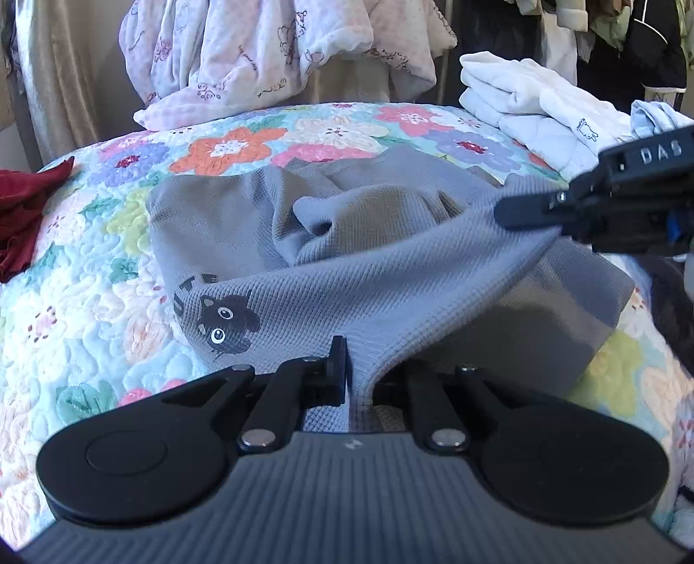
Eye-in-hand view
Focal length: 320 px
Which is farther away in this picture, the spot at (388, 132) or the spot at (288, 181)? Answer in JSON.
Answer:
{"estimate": "spot at (388, 132)"}
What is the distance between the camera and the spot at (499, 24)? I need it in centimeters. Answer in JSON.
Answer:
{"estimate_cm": 73.6}
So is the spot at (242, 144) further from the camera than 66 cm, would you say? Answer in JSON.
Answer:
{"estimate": false}
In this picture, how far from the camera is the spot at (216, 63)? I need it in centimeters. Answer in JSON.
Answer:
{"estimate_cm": 53.8}
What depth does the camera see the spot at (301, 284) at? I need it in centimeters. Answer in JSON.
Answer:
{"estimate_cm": 16.1}
